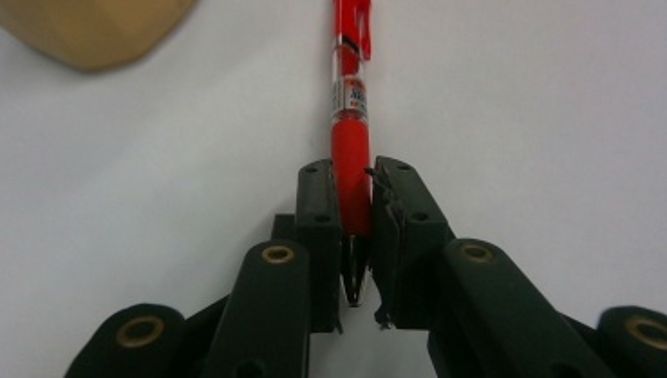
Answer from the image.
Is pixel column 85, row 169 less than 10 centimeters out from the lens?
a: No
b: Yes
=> a
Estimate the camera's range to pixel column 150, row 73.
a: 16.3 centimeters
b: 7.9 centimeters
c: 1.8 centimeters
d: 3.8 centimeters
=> a
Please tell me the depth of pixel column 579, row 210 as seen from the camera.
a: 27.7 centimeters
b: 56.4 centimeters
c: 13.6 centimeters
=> c
